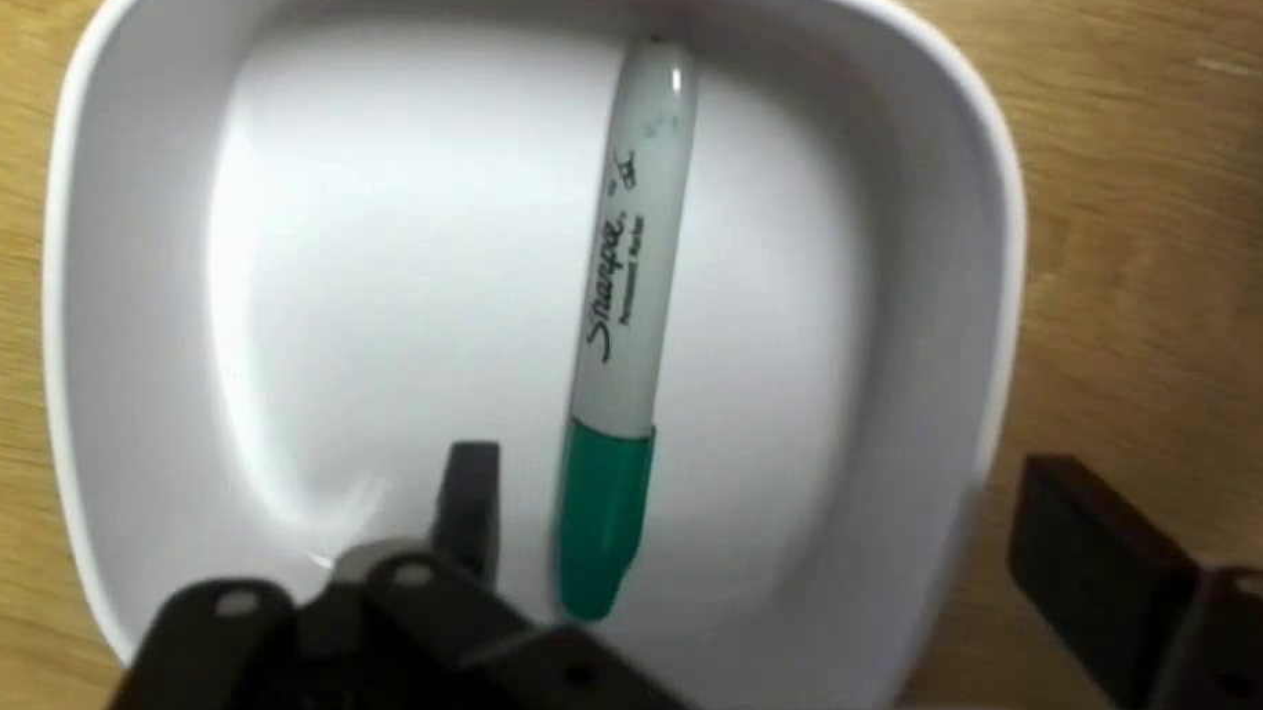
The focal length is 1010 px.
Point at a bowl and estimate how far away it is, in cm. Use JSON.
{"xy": [347, 65], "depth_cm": 23.0}
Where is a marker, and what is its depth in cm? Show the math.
Location: (611, 438)
Edge pixels: (582, 323), (663, 334)
Size in the image = sqrt((663 - 582)^2 + (334 - 323)^2) = 82 px
True size: about 2.0 cm
Depth = focal length * true size / size in the image = 1010 * 2.0 / 82 = 24.6 cm
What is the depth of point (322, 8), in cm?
22.3
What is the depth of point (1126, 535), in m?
0.13
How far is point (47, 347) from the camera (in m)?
0.19
